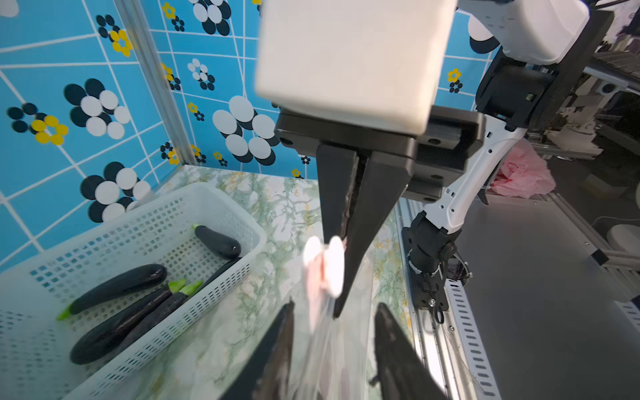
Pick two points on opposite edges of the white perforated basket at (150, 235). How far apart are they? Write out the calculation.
True size ≈ 25.2 cm
Edges: (90, 230), (153, 357)
Size in pixels = √((153 − 90)² + (357 − 230)²) = 142 px
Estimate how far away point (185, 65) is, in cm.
65.3
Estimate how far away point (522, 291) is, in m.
0.494
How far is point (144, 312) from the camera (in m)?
0.388
